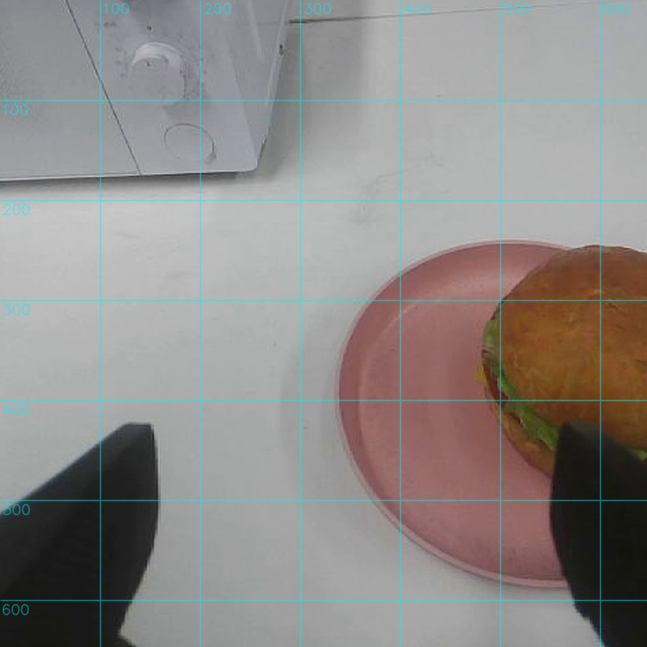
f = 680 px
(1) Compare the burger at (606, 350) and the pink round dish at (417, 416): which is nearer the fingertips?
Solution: burger
